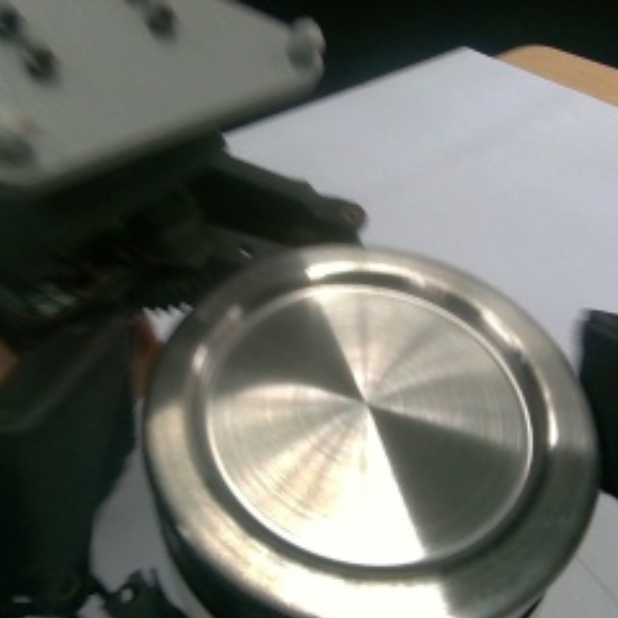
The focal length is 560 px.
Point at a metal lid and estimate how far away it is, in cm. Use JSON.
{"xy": [373, 435], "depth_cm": 7.9}
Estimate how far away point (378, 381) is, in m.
0.084
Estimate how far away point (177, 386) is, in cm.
8.1
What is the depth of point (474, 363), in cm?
8.7
